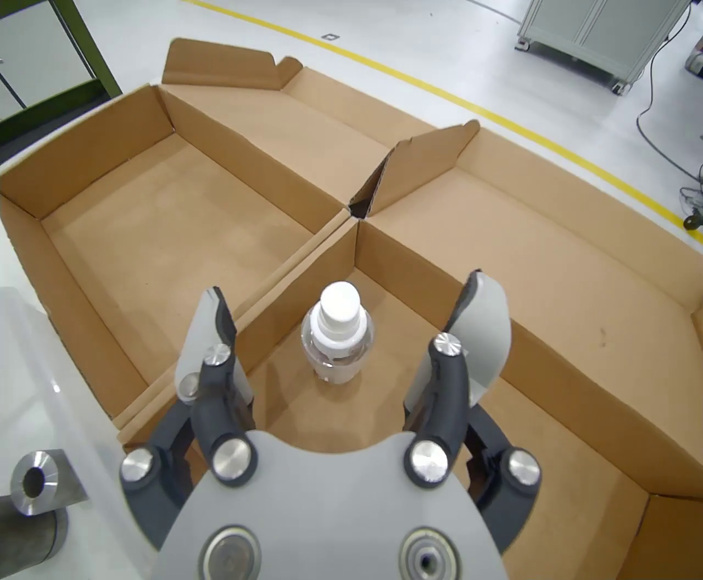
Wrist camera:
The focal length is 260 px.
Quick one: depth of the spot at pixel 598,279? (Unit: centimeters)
Looking through the camera, the spot at pixel 598,279 is about 23 centimeters away.

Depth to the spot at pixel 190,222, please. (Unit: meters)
The range from the camera to the spot at pixel 190,222 is 0.29 meters.

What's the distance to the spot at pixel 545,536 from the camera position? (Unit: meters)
Measured from the camera, the spot at pixel 545,536 is 0.17 meters away.

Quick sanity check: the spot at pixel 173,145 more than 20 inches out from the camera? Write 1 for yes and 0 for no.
0

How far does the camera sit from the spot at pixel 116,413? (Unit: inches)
From where the picture was taken, the spot at pixel 116,413 is about 6 inches away.

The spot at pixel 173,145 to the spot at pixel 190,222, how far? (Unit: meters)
Measured in 3D, the distance from the spot at pixel 173,145 to the spot at pixel 190,222 is 0.14 meters.

